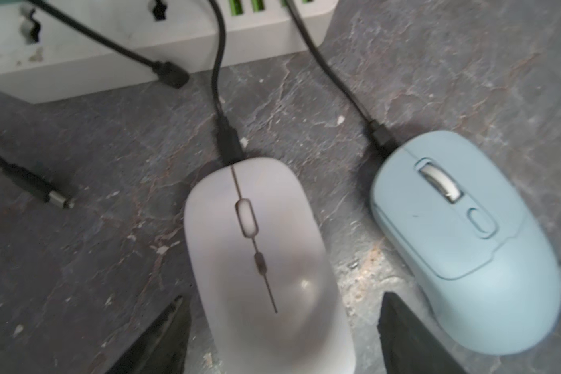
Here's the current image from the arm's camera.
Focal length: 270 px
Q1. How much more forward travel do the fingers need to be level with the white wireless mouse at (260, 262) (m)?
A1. roughly 0.020 meters

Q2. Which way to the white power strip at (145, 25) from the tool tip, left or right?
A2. left

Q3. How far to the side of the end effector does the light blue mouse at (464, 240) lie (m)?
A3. 0.075 meters right

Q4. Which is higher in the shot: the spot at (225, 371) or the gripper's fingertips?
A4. the gripper's fingertips

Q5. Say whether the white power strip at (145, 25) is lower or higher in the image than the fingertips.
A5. higher

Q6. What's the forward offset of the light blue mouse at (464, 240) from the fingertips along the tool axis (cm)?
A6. roughly 2.3 centimeters

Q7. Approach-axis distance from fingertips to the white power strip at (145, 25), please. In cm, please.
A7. roughly 5.8 centimeters

